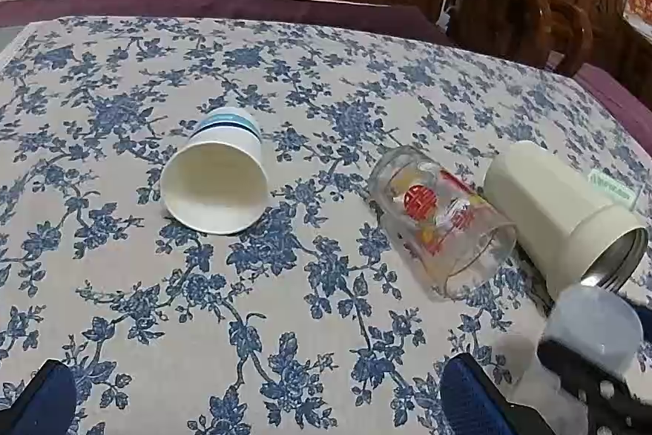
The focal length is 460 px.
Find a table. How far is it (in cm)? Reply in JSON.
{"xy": [113, 323], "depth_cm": 25.2}
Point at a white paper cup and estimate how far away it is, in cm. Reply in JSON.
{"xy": [216, 178], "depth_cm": 29.5}
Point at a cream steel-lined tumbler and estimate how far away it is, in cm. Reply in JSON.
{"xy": [565, 211], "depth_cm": 27.0}
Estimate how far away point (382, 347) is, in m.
0.259
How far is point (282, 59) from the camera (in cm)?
54.2
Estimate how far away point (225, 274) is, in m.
0.290
